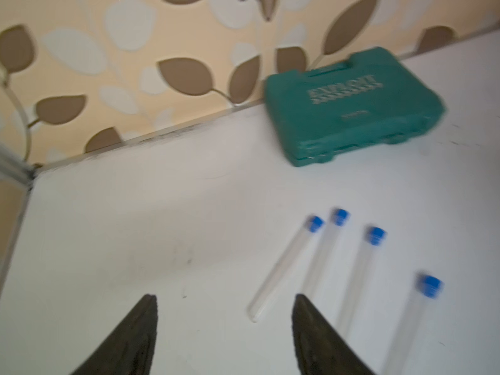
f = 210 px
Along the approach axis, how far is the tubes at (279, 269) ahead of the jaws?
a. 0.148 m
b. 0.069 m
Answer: a
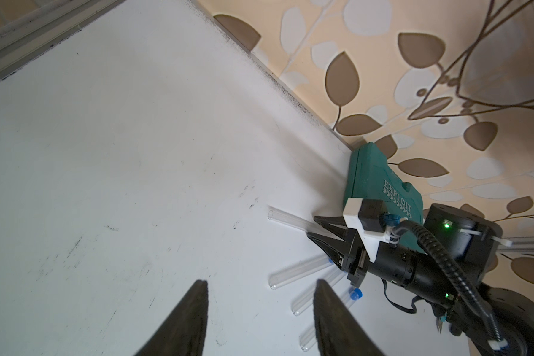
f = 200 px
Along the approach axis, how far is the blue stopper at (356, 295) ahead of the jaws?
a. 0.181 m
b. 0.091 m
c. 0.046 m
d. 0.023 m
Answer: a
